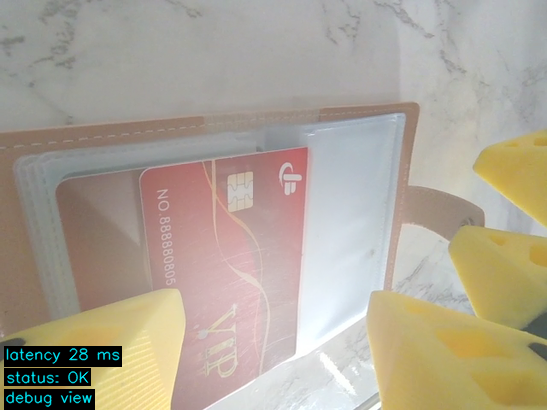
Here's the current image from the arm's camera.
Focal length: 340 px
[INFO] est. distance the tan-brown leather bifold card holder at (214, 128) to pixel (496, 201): 0.248 meters
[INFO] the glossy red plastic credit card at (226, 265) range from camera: 0.099 meters
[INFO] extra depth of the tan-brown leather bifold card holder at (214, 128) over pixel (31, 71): 0.029 meters
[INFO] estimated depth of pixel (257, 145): 0.107 meters
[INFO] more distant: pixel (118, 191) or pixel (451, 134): Pixel (451, 134)
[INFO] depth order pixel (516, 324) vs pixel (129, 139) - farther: Pixel (516, 324)
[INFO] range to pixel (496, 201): 0.256 meters
